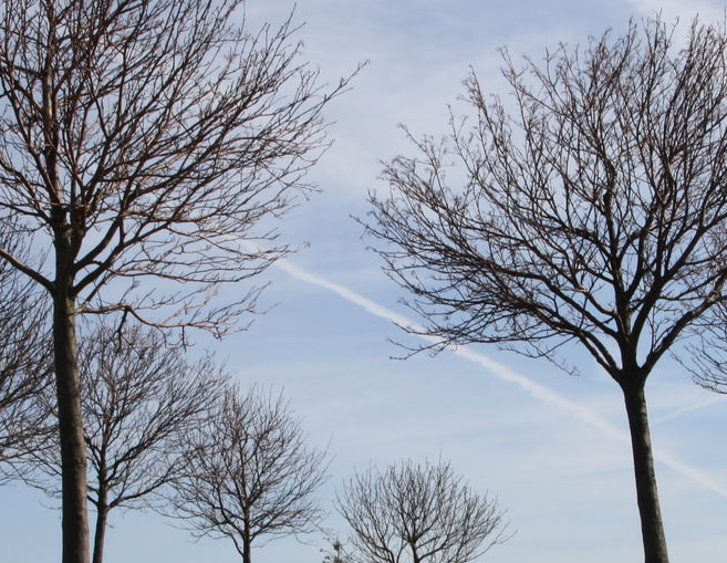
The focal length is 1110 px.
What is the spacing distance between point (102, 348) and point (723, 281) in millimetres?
13781

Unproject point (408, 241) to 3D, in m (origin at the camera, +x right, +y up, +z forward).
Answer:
(0.73, 0.63, 17.88)

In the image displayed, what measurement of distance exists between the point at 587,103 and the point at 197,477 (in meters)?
13.4

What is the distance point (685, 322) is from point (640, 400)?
135cm

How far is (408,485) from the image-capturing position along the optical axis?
28.0 meters

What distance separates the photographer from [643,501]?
51.0ft

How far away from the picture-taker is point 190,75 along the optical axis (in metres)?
15.5

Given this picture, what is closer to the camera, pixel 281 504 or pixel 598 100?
pixel 598 100

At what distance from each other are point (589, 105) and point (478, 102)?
1.83m

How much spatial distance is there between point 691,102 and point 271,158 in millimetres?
6280

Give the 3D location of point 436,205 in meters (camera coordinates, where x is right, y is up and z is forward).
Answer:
(1.15, 1.20, 17.60)

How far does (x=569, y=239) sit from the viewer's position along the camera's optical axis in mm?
16898

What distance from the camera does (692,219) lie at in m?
16.6

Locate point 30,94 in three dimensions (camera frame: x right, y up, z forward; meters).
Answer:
(-4.51, 2.52, 15.30)

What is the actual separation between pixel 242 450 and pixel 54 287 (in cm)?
1159

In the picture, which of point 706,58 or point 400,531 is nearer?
point 706,58

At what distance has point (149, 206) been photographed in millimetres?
15394

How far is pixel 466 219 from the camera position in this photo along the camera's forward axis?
17.4 m

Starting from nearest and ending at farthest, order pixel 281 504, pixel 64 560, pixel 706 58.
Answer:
pixel 64 560 → pixel 706 58 → pixel 281 504

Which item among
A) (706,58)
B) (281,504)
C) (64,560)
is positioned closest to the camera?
(64,560)

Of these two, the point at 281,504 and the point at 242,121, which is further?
the point at 281,504

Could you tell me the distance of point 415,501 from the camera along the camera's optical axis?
27.8 meters

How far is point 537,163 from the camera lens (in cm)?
1713
